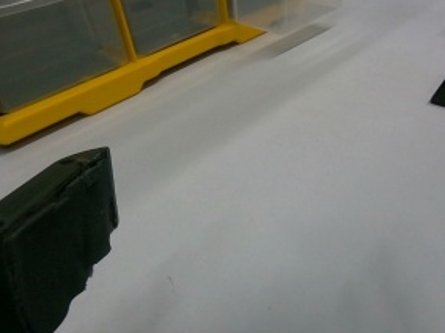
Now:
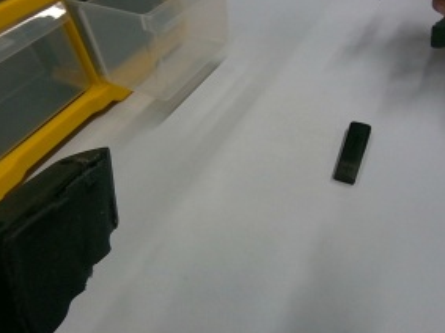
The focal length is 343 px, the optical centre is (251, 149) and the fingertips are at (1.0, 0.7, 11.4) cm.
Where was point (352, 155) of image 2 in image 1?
out of view
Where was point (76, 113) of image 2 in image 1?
[206, 39]
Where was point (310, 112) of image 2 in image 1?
[413, 61]
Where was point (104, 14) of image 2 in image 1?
out of view
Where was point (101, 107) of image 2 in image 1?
[225, 42]
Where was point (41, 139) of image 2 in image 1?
[177, 49]
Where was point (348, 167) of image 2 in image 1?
out of view
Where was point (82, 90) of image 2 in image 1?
[212, 25]
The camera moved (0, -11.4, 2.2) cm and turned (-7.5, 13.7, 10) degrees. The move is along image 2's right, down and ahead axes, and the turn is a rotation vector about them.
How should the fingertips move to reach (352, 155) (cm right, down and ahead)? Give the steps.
Same point in image 1: out of view, so can't triangulate
Depth by eye ≈ 27.0 cm
Right of the camera = (x − centre x) × depth ÷ focal length = (352 − 251) × 27.0 ÷ 343 = 8.0 cm
Down from the camera = (y − centre y) × depth ÷ focal length = (155 − 149) × 27.0 ÷ 343 = 0.5 cm
From the fingertips = (right, down, depth) − fingertips = (8.0, 0.5, 27.0) − (1.0, 0.7, 11.4) = (7.0, -0.2, 15.6) cm
Is that point where the fingertips would close? no
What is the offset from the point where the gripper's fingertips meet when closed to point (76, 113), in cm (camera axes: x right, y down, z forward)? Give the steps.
Same point in image 1: (206, 39)
Lens distortion: small
Corrected for the turn = (206, 39) rotated by (7.5, -13.7, -10) degrees = (88, -5)
Shift in y = -5 − 113 = -118 px
Pixels from centre = -5 − 149 = -154 px
Depth = (focal length × move down − pixels from centre × move ahead) ÷ shift = (343 × (-11.4) − (-154) × 2.2) ÷ (-118) = (-3910.2 − (-338.8)) ÷ (-118) = -3571.4 ÷ (-118) = 30.3 cm
Right of the camera = (x − centre x) × depth ÷ focal length = (76 − 251) × 30.3 ÷ 343 = -15.5 cm
Down from the camera = (y − centre y) × depth ÷ focal length = (113 − 149) × 30.3 ÷ 343 = -3.2 cm
From the fingertips = (right, down, depth) − fingertips = (-15.5, -3.2, 30.3) − (1.0, 0.7, 11.4) = (-16.5, -3.9, 18.9) cm
Is that point where the fingertips would close? no
